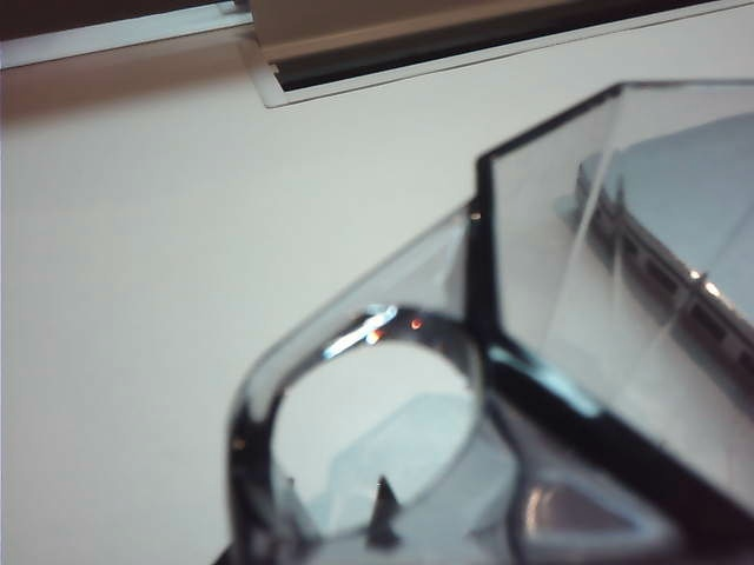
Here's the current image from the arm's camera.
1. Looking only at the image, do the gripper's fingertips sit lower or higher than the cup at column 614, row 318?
Lower
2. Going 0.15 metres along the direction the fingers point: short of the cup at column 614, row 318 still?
No
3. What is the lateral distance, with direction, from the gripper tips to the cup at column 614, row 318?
0.085 metres right
